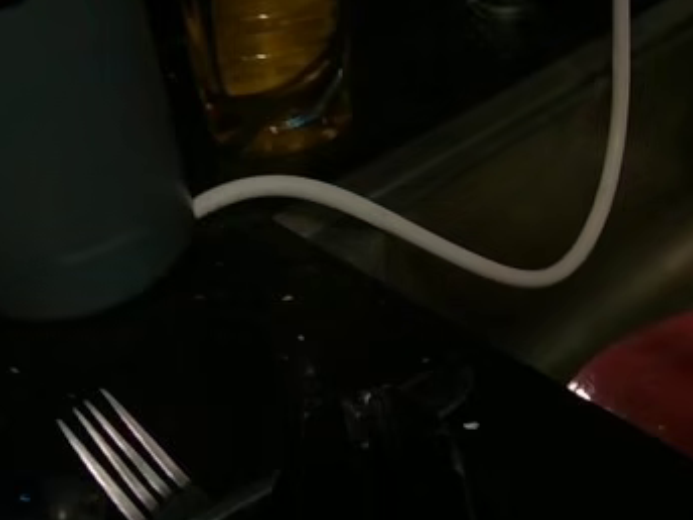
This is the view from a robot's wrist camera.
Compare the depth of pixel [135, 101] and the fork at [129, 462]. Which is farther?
pixel [135, 101]
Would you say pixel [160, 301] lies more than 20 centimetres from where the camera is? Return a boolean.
true
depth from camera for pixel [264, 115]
46.1 centimetres
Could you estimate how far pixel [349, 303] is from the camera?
35.9 centimetres
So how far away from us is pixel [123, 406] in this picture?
31.1 centimetres
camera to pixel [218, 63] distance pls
44.3 centimetres
